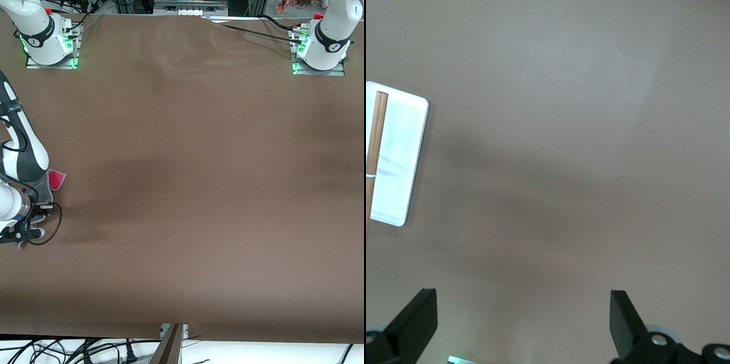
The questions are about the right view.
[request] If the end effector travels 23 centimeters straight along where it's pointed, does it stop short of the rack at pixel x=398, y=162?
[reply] yep
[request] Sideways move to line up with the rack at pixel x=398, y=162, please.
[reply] 244 millimeters to the left
